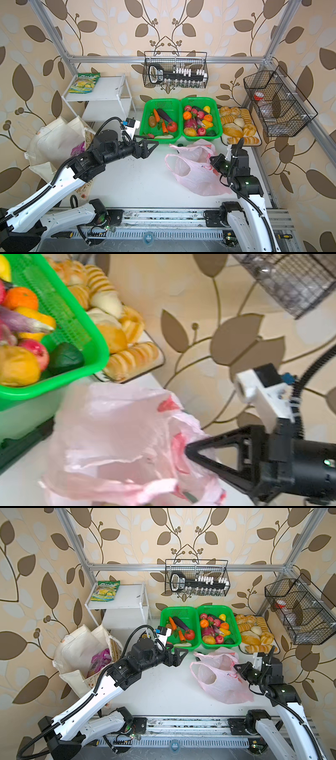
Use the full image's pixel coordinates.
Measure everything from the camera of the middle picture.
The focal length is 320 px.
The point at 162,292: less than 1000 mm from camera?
yes
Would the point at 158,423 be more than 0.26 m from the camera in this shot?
yes
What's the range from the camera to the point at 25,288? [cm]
61.3 cm, roughly.
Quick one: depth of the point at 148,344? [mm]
The depth is 794 mm.
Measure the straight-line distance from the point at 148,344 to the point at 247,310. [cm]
Approximately 22.5 cm.
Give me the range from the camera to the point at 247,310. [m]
0.728 m or so.
